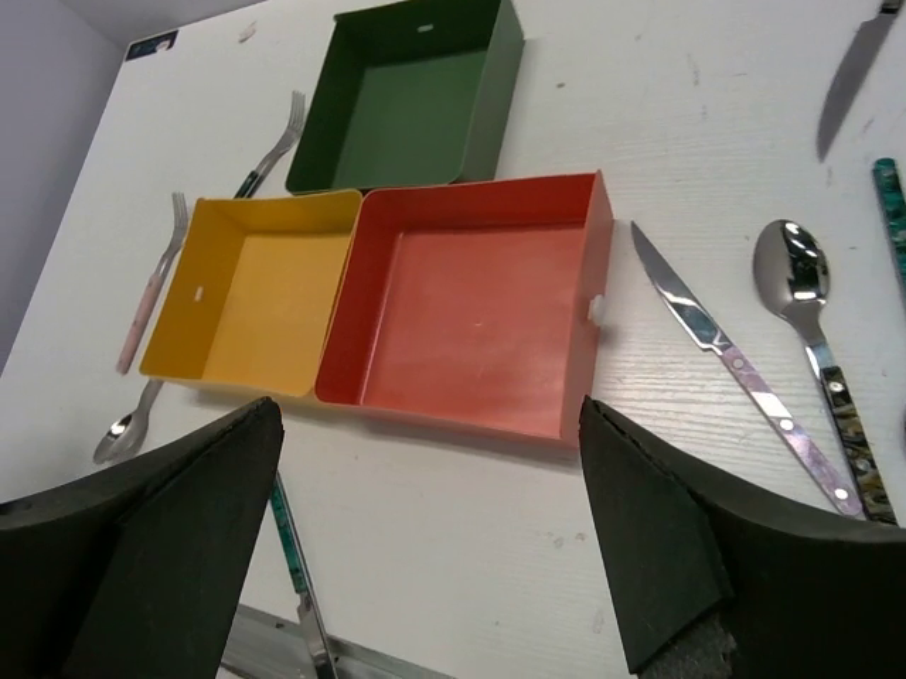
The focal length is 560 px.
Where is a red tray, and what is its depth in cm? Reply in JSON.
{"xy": [463, 331], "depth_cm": 44.9}
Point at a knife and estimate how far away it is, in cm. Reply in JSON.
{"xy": [702, 328], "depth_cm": 37.5}
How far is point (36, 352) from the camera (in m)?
0.704
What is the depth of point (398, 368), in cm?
46.5
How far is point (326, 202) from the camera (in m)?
0.495
